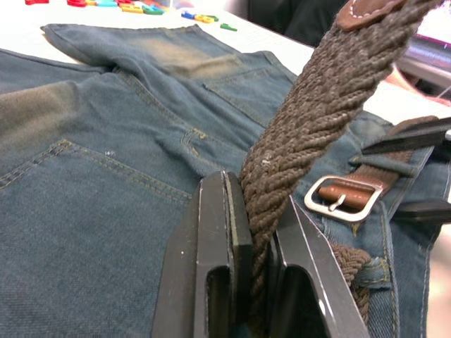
To pick up the silver buckle at 329,210, how wide is it across? Answer: about 4.7 cm
distance camera the silver buckle at 329,210 Answer: about 19.6 cm
